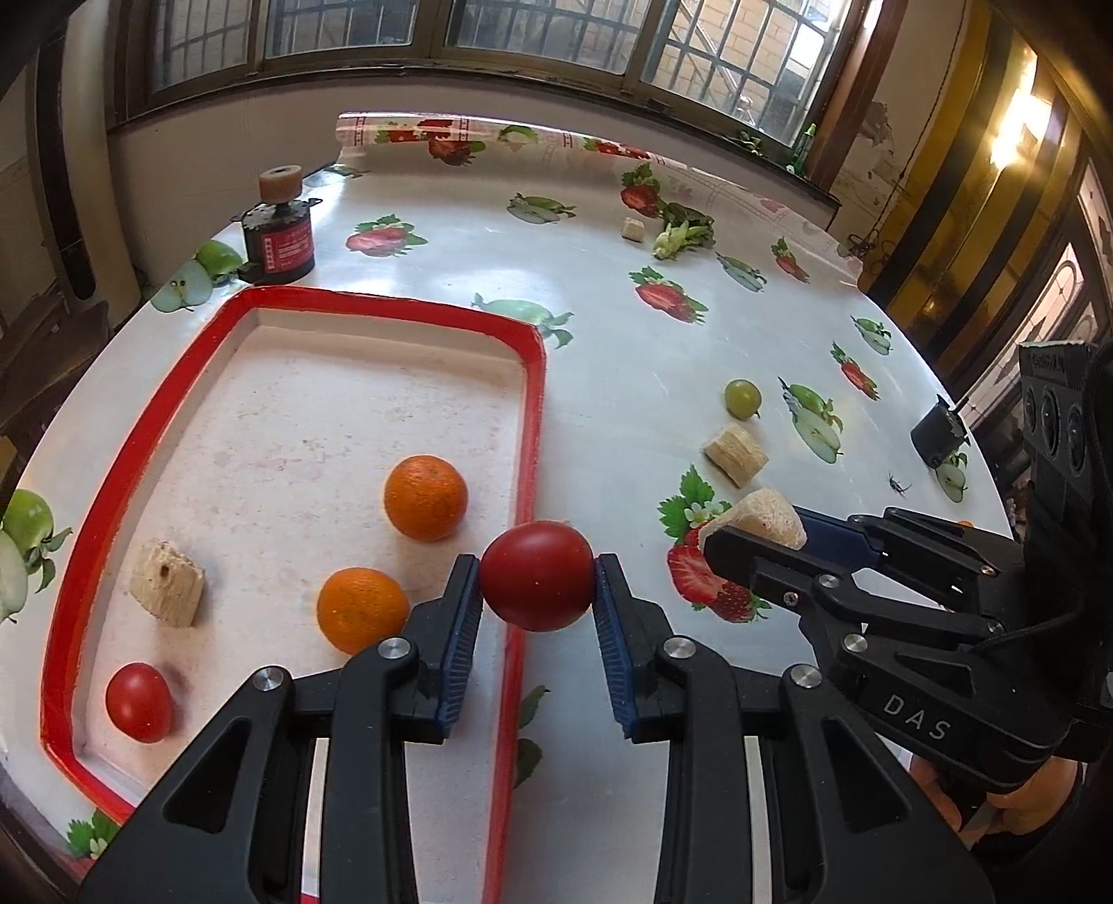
- Sorting detections by x descending, would the beige chunk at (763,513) come before or after an object sitting exactly at the image centre?
- before
- Would the claim 'the beige chunk sits to the left of the red tomato at (539,569) from the camera's view' be accurate?
- no
- If this image were displayed mirrored, would the part of the red-rimmed tray at (365,321) show up on the left or right half?
- right
- If the image centre were the origin and the x-axis pointed left, would the red-rimmed tray at (365,321)'s x value be negative or positive?
- positive
